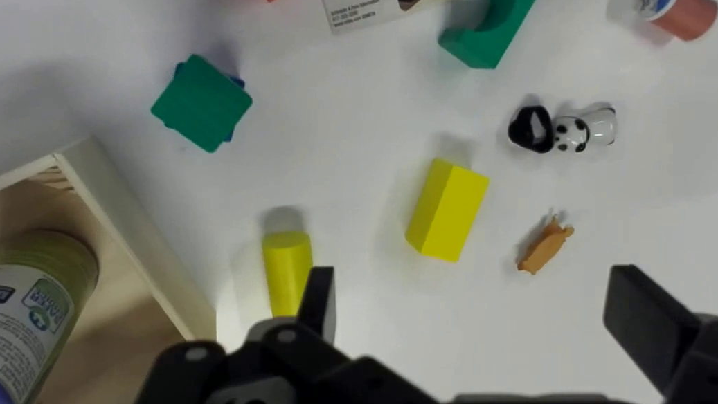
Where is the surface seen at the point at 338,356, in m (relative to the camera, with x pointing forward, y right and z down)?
(0.107, -0.004, 0.033)

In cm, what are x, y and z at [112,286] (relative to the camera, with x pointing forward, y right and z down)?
(29.6, -14.1, 4.8)

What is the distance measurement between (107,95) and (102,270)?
0.098 m

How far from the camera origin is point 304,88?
29.9cm

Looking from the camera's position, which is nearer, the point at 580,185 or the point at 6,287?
the point at 6,287

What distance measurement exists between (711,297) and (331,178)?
0.362 meters

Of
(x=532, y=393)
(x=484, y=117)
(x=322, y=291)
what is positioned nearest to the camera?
(x=322, y=291)

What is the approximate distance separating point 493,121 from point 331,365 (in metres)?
0.265

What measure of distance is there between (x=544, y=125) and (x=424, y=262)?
0.122m

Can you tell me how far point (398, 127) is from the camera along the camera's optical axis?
318 mm

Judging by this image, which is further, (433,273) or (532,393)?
(532,393)

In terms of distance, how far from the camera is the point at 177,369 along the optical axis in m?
0.103

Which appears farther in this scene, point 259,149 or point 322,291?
point 259,149

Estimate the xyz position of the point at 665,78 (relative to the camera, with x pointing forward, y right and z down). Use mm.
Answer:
(361, 220, -89)

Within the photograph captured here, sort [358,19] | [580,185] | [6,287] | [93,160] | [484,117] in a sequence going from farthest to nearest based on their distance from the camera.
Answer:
[580,185]
[484,117]
[358,19]
[93,160]
[6,287]

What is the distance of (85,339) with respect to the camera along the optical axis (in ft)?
0.986

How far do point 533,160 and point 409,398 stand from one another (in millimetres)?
292

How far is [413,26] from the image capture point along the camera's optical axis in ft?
1.002

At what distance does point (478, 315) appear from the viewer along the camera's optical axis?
372mm

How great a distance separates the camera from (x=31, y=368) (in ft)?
0.634

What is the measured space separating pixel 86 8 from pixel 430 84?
0.624 ft

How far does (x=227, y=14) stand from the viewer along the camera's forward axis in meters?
0.282

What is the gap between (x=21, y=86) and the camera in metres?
0.267
